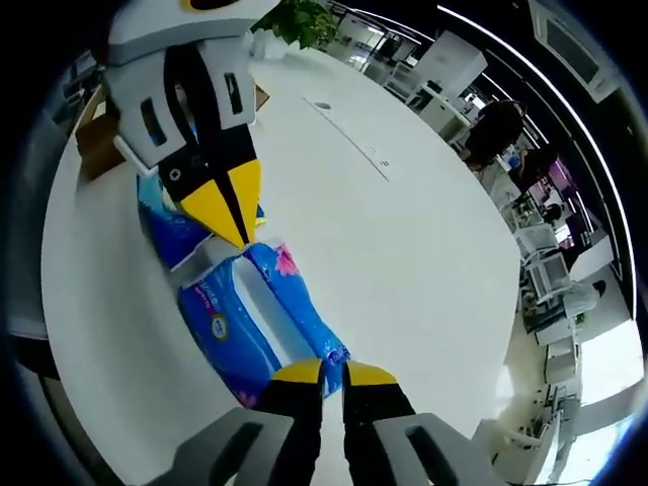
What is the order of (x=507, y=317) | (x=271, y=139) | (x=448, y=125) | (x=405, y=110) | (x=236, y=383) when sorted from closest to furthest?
(x=236, y=383)
(x=271, y=139)
(x=507, y=317)
(x=405, y=110)
(x=448, y=125)

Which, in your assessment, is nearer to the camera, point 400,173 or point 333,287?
point 333,287

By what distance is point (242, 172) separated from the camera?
0.098 metres

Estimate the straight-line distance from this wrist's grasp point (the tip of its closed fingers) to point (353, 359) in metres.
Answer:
0.085

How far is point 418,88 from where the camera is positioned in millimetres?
2105

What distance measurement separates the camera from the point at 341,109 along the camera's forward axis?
0.431 m

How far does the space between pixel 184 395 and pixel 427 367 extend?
0.270m

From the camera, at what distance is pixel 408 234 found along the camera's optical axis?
0.316 metres

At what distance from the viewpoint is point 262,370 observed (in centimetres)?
11.3

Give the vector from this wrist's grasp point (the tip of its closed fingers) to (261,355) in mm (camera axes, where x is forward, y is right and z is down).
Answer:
(-13, -54, 2)

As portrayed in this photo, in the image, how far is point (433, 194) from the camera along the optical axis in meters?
0.419

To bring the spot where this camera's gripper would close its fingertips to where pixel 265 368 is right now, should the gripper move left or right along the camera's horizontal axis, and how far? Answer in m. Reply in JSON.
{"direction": "left", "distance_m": 0.052}

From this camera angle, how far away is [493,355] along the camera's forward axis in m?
0.301

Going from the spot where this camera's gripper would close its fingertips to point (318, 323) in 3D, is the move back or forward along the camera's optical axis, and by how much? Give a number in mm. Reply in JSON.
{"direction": "forward", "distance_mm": 21}

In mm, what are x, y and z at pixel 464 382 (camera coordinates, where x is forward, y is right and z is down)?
(245, 201, 187)

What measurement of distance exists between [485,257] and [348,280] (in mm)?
398

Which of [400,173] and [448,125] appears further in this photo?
[448,125]

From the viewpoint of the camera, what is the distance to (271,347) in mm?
118

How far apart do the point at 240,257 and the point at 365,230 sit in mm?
183

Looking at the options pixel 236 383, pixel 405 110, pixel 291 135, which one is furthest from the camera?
pixel 405 110

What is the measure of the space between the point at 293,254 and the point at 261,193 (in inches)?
3.41

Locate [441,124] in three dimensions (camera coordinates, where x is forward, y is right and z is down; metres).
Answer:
(2.201, 1.476, -1.866)

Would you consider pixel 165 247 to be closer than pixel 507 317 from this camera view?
Yes

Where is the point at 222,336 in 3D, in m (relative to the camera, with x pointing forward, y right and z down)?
(0.119, -0.072, 0.049)

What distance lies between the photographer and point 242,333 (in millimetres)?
117

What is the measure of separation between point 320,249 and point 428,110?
314.6 centimetres

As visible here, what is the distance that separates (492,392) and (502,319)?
174 mm
